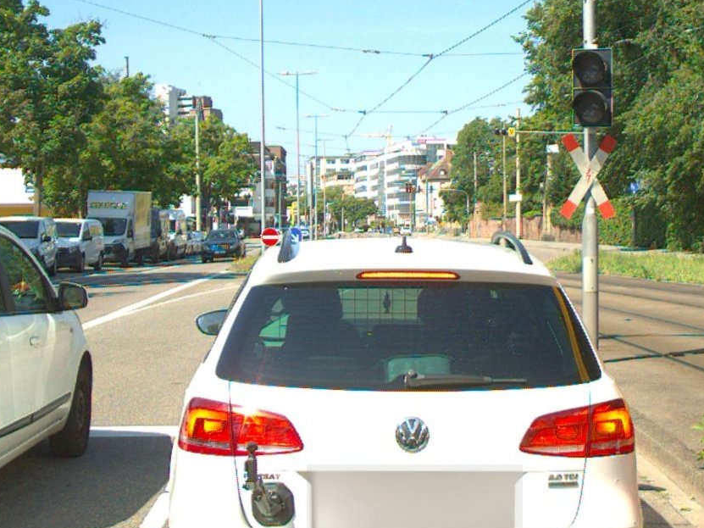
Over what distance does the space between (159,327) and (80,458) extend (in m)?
11.8

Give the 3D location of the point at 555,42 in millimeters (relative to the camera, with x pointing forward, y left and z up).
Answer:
(59073, -8840, 9155)

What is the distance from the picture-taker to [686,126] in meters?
51.2

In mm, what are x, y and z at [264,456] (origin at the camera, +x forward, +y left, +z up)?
(4478, 284, -595)

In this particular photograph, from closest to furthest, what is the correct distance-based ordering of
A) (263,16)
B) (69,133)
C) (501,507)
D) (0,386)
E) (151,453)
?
(501,507)
(0,386)
(151,453)
(263,16)
(69,133)

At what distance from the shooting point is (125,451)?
9.33 m

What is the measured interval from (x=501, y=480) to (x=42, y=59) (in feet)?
178

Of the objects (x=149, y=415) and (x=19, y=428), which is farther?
(x=149, y=415)

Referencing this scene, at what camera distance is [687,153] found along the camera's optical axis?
5144cm

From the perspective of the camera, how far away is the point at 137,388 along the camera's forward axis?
1287 centimetres

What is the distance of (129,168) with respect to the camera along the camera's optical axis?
74.4m

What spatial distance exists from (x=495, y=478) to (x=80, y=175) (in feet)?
206

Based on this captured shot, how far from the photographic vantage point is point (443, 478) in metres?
4.43

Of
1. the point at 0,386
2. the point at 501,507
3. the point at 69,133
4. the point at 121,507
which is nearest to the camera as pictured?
the point at 501,507

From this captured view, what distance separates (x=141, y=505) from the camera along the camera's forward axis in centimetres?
754

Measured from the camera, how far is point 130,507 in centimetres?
746

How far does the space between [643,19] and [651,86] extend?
2.76m

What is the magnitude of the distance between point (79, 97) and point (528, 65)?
64.6ft

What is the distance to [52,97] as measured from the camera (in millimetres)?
56123

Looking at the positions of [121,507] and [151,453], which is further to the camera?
[151,453]

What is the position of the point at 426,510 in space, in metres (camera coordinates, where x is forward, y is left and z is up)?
(4.58, -0.25, -0.78)

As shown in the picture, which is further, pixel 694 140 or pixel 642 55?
pixel 642 55

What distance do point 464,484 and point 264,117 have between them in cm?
4492
